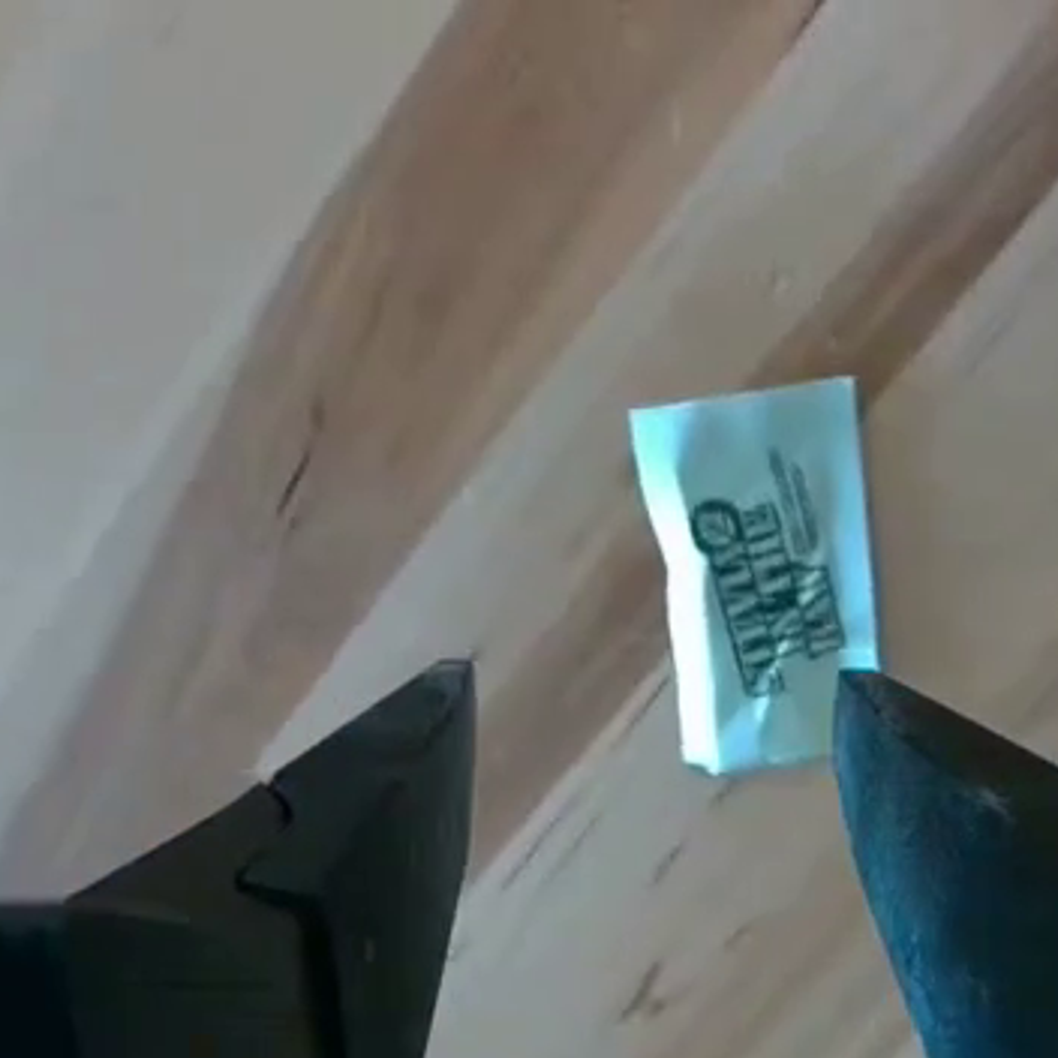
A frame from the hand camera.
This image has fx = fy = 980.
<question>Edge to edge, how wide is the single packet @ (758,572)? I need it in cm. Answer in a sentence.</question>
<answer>The single packet @ (758,572) measures 3.4 cm across.</answer>
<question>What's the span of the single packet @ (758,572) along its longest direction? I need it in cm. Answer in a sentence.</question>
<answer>Measured end to end, the single packet @ (758,572) is approximately 6.3 cm.</answer>
